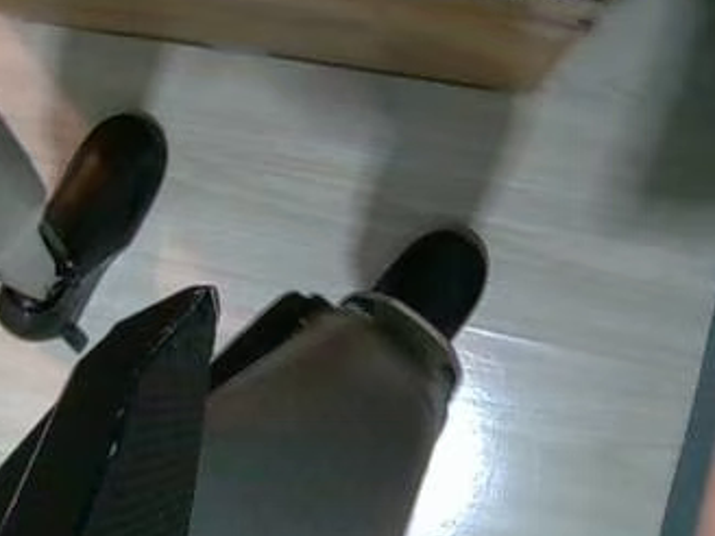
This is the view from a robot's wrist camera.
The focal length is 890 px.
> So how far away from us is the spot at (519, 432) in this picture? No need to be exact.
Roughly 67cm from the viewpoint.
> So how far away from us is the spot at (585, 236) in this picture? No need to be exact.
Roughly 63cm from the viewpoint.
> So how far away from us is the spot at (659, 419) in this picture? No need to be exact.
Roughly 65cm from the viewpoint.
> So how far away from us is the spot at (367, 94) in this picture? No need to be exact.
Roughly 64cm from the viewpoint.
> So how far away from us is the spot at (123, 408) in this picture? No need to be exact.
Roughly 8cm from the viewpoint.
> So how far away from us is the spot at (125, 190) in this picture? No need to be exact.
Roughly 61cm from the viewpoint.
